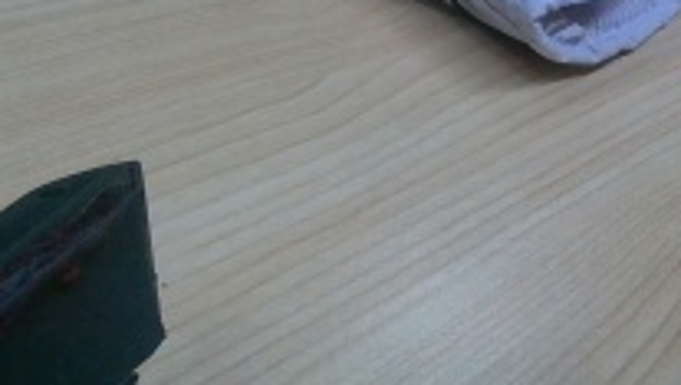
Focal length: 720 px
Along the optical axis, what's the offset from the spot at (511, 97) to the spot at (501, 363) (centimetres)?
-6.7

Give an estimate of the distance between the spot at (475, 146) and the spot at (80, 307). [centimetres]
13.7

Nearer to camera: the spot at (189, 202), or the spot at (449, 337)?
spot at (449, 337)

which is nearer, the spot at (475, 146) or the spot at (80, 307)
spot at (80, 307)

